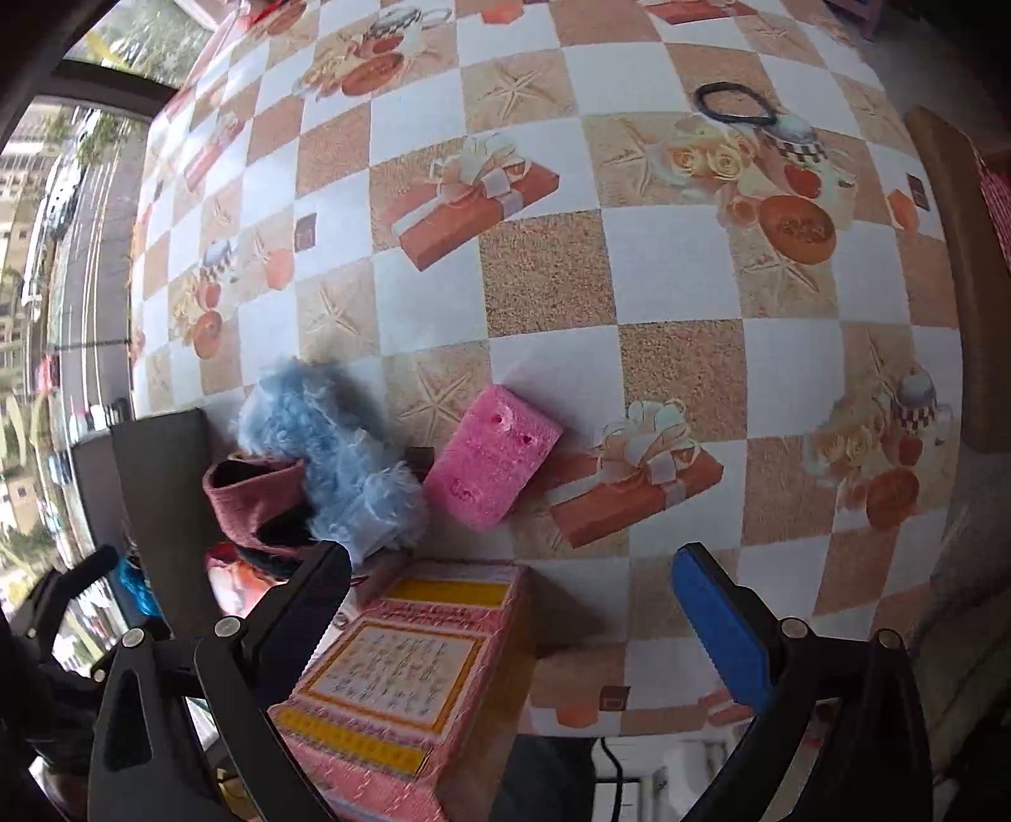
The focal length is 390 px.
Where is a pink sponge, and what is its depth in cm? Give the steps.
Pixel: (493, 456)
Opposite edges: (451, 437), (525, 486)
Size in the image = √((525 - 451)² + (486 - 437)²) = 89 px
Actual size ≈ 4.3 cm
Depth = focal length · actual size / size in the image = 390 · 4.3 / 89 = 18.8 cm
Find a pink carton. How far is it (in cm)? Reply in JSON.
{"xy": [405, 683], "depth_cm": 12.4}
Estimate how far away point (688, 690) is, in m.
0.206
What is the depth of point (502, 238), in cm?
18.6
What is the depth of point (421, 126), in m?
0.181
